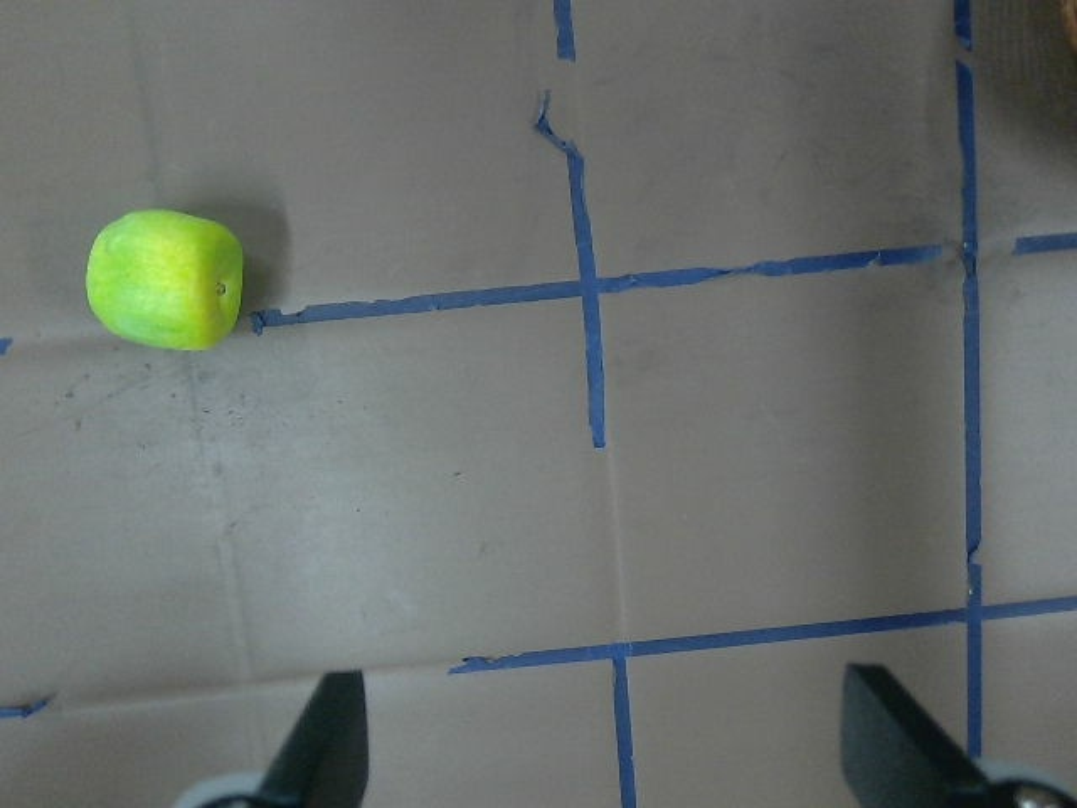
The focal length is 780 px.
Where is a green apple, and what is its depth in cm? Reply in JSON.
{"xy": [165, 268], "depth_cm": 40.4}
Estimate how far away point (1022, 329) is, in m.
0.488
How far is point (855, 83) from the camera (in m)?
0.464
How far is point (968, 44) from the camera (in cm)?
46.2
